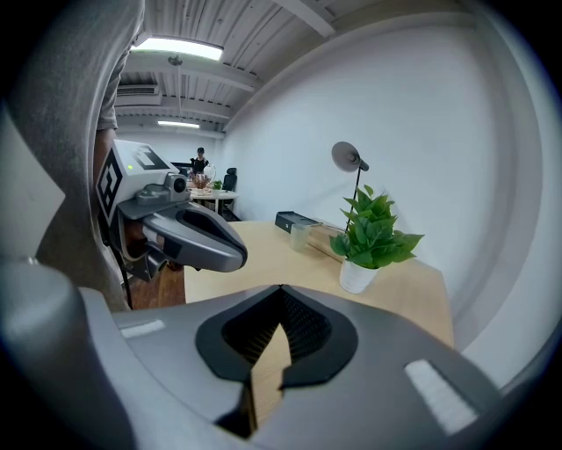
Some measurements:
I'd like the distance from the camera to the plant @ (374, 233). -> Approximately 268mm.
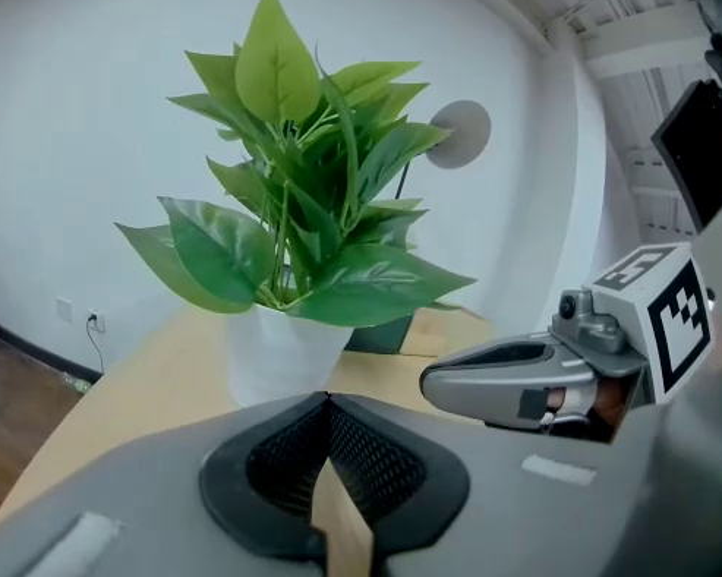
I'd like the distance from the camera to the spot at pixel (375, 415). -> Approximately 90mm.
